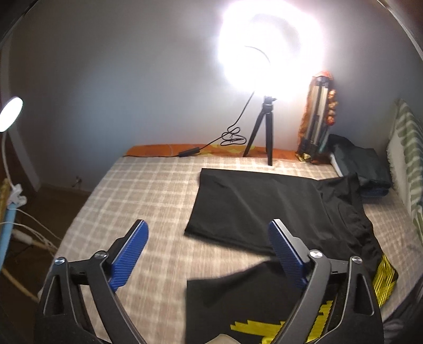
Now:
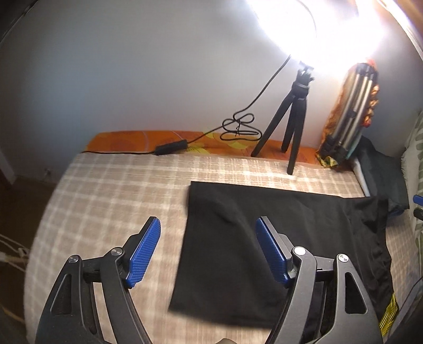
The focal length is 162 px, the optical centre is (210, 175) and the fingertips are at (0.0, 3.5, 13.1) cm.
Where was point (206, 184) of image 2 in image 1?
[211, 170]
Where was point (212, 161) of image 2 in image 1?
[216, 159]
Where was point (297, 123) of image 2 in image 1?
[269, 130]
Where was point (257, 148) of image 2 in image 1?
[246, 151]
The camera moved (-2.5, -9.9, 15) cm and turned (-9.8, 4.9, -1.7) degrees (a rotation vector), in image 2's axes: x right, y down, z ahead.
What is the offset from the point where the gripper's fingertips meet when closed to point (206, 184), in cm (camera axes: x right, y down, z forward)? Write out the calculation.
In image 1: (211, 170)
Lens distortion: small
Without the rotation = (211, 170) rotated by (9.8, -4.9, 1.7) degrees = (198, 142)
Disparity in y = 142 - 184 = -42 px
Pixels from centre = 142 - 175 = -33 px
Depth = (focal length · move down - pixels from centre · move ahead) / disparity = (162 · (-9.9) - (-33) · 15) / (-42) = (-1603.8 - (-495)) / (-42) = -1108.8 / (-42) = 26.4 cm
Right of the camera = (x - centre x) · depth / focal length = (206 - 210) · 26.4 / 162 = -0.7 cm
Down from the camera = (y - centre y) · depth / focal length = (184 - 175) · 26.4 / 162 = 1.5 cm
From the fingertips = (right, down, depth) - fingertips = (-0.7, 1.5, 26.4) - (0.0, 3.5, 13.1) = (-0.7, -2.0, 13.3) cm
If I closed now, would that point be between the fingertips? no
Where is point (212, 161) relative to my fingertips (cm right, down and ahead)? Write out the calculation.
In image 1: (216, 159)
Lens distortion: small
Without the rotation = (216, 159) rotated by (9.8, -4.9, 1.7) degrees = (203, 130)
Disparity in y = 130 - 161 = -31 px
Pixels from centre = 130 - 175 = -45 px
Depth = (focal length · move down - pixels from centre · move ahead) / disparity = (162 · (-9.9) - (-45) · 15) / (-31) = (-1603.8 - (-675)) / (-31) = -928.8 / (-31) = 30.0 cm
Right of the camera = (x - centre x) · depth / focal length = (212 - 210) · 30.0 / 162 = 0.4 cm
Down from the camera = (y - centre y) · depth / focal length = (161 - 175) · 30.0 / 162 = -2.6 cm
From the fingertips = (right, down, depth) - fingertips = (0.4, -2.6, 30.0) - (0.0, 3.5, 13.1) = (0.4, -6.1, 16.9) cm
If I closed now, would that point be between the fingertips? no
